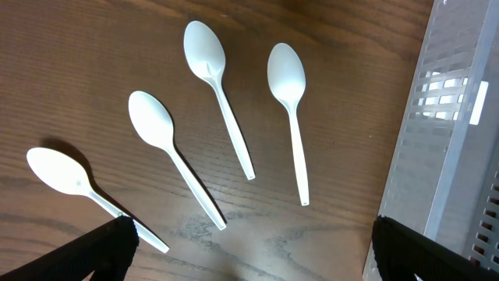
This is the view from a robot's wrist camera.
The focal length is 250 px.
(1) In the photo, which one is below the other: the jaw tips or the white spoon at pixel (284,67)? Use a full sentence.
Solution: In the photo, the jaw tips are below the white spoon at pixel (284,67).
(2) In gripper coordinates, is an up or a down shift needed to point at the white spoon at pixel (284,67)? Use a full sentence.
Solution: To aim directly at the white spoon at pixel (284,67), the end effector must shift, in its own frame, up.
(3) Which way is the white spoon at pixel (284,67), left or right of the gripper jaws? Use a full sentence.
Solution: Horizontally, the white spoon at pixel (284,67) is offset from the gripper to the right.
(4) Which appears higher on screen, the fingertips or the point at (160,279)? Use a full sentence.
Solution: In the photo, the fingertips appear higher than the point at (160,279).
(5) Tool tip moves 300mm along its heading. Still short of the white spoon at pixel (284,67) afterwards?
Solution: No
